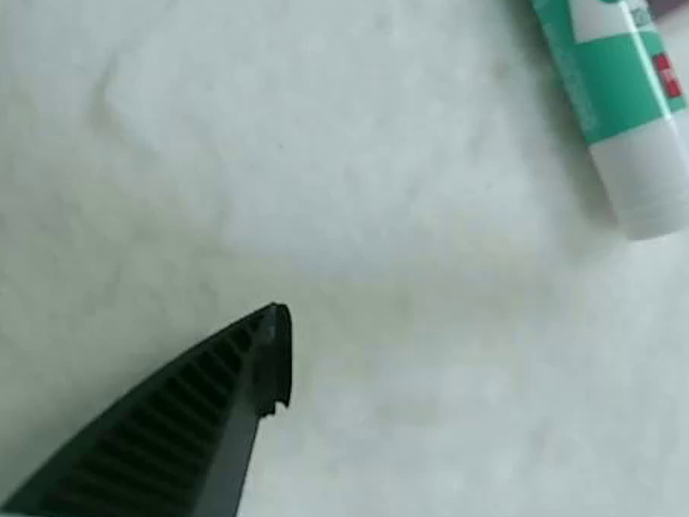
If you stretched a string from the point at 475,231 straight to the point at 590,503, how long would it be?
I'd say 6 cm.
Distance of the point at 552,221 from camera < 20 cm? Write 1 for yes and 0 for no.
1
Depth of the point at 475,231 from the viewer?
15 cm, roughly.
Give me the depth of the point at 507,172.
That's 15 cm.
